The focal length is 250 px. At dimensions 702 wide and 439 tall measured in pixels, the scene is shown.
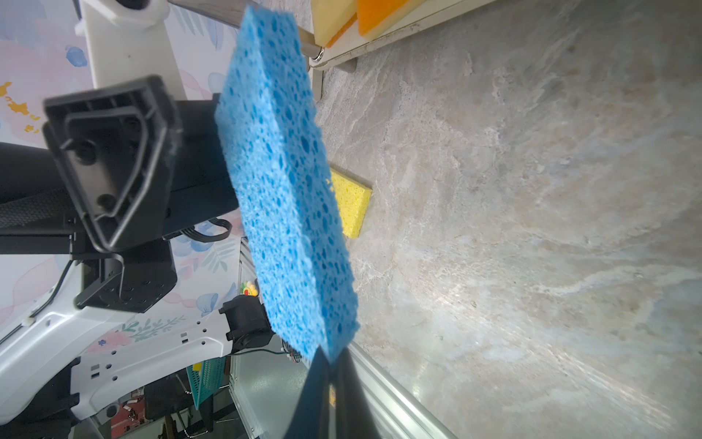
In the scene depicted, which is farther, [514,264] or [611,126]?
[514,264]

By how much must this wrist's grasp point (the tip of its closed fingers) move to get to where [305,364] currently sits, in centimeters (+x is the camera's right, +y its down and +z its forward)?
(-5.5, 23.5, 42.3)

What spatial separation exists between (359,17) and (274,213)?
0.840 ft

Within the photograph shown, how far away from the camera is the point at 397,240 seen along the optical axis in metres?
0.34

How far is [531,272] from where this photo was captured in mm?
228

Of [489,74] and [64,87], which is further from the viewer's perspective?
[64,87]

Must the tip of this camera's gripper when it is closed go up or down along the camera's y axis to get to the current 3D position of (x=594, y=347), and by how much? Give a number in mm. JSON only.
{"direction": "down", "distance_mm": 47}

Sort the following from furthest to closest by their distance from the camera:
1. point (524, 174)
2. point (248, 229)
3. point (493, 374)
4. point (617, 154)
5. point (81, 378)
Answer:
1. point (81, 378)
2. point (493, 374)
3. point (524, 174)
4. point (617, 154)
5. point (248, 229)

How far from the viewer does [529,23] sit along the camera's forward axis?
219 millimetres

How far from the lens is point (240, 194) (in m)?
0.12

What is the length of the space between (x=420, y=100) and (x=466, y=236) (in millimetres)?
161

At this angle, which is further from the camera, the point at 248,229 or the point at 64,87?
the point at 64,87

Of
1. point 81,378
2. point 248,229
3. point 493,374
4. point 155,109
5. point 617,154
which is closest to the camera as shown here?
point 155,109

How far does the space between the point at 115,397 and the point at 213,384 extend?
0.80 metres

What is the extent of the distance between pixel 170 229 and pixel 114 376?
0.35 metres

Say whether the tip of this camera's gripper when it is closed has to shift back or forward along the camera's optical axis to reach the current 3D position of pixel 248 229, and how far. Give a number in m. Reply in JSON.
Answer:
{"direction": "forward", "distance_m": 0.033}

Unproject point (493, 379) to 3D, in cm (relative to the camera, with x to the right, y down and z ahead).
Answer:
(16.9, 15.6, 25.7)

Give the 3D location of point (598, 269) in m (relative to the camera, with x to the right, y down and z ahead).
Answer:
(0.213, 0.037, 0.196)

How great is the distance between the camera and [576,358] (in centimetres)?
20.8

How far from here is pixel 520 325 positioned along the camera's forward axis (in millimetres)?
237

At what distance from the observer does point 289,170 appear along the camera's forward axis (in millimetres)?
80

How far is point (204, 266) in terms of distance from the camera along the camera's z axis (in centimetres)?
70.9

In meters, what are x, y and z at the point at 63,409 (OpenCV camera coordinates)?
(-0.331, 0.219, 0.301)

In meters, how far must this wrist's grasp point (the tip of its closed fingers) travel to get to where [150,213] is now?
0.09

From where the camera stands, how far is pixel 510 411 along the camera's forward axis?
246mm

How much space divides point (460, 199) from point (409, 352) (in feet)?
0.66

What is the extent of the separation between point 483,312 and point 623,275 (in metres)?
0.11
